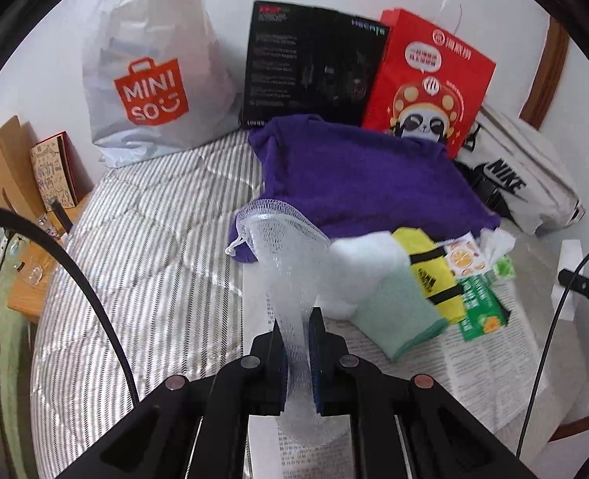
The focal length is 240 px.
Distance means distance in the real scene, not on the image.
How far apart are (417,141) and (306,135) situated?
21.0 cm

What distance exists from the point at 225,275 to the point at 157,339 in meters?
0.080

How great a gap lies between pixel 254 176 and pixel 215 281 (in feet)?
0.507

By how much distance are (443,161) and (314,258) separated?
1.317ft

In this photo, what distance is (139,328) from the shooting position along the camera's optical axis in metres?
0.159

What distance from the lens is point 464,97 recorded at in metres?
0.317

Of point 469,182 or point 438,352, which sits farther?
point 469,182

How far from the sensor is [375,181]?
1.057ft

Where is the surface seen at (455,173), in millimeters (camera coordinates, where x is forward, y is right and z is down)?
(355, 289, -123)

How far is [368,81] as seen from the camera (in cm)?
32.3

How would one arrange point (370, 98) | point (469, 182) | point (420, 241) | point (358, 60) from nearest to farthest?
point (420, 241)
point (358, 60)
point (370, 98)
point (469, 182)

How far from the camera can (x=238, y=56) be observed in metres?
0.288

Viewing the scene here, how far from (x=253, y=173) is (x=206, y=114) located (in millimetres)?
119

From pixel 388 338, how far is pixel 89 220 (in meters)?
0.343

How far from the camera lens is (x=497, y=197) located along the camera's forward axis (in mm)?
353

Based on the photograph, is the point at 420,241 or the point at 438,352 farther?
the point at 420,241

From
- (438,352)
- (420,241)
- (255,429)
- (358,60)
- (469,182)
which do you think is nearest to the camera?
(255,429)

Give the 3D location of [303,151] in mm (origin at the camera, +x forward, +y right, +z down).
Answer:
(344, 14, -132)

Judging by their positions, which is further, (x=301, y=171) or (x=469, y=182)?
(x=469, y=182)

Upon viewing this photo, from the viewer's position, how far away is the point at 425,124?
1.203 ft

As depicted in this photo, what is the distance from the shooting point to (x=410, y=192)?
323 mm

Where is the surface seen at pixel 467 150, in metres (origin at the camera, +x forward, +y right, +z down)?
(0.393, 0.366, -0.197)

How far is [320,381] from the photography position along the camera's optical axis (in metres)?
0.067
